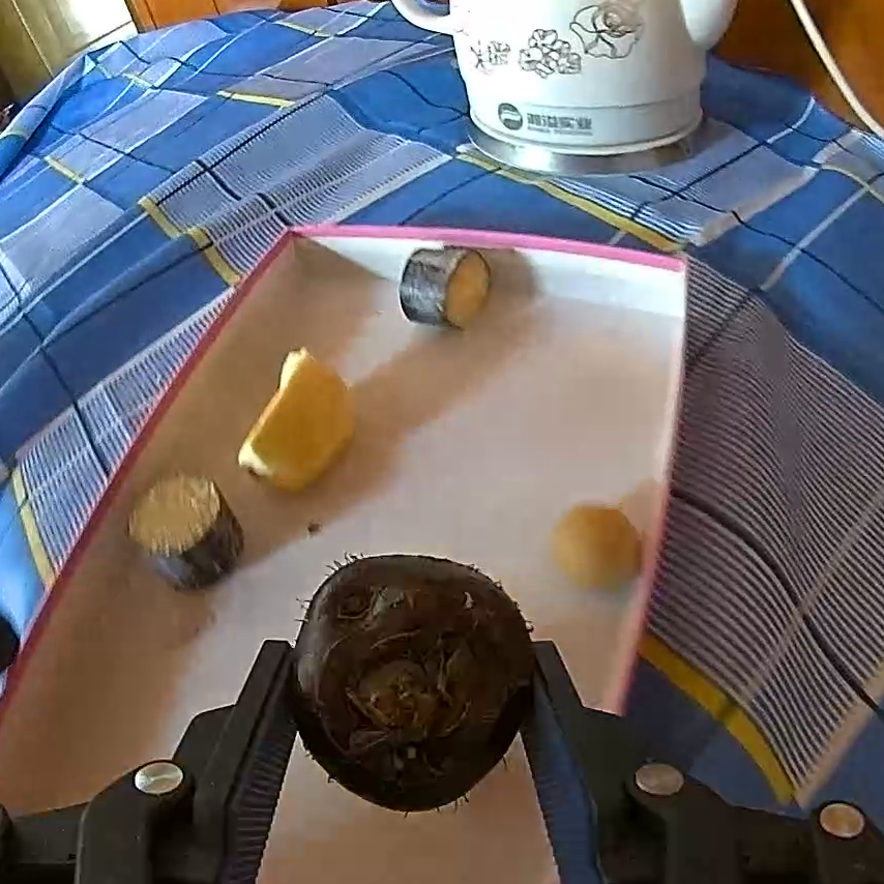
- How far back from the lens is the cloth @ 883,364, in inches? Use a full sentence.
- The cloth @ 883,364 is at a depth of 8.4in.
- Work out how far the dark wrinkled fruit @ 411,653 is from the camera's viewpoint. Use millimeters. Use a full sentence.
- In camera coordinates, the dark wrinkled fruit @ 411,653 has a depth of 101mm.
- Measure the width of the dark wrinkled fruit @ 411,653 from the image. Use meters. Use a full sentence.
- For the dark wrinkled fruit @ 411,653, the width is 0.041m.
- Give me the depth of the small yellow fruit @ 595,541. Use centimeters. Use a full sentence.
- Along the camera's viewing axis, the small yellow fruit @ 595,541 is 17.8cm out.
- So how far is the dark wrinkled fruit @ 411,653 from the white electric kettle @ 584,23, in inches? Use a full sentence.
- In the real scene, the dark wrinkled fruit @ 411,653 and the white electric kettle @ 584,23 are separated by 11.9in, point to point.
